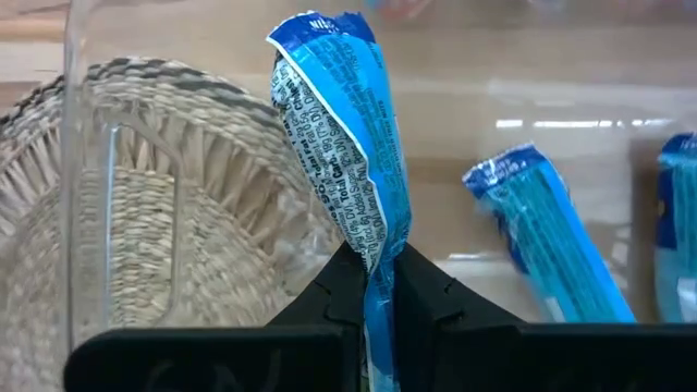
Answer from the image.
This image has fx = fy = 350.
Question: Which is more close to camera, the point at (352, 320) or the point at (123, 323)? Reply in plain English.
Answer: The nearer one is the point at (352, 320).

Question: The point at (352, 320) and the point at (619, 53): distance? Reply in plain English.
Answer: It's about 6.6 inches.

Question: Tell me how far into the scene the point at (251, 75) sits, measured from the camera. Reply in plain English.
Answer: It's about 7.8 inches away.

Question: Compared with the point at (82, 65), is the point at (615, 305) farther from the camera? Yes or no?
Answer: no

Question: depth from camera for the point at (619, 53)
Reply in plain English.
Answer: Somewhere near 5.9 inches.

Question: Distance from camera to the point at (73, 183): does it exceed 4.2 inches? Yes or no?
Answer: yes

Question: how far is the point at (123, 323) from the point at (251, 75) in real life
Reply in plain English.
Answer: That's roughly 7.2 inches.

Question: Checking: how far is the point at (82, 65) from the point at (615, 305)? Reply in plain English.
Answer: 12.6 inches or so.

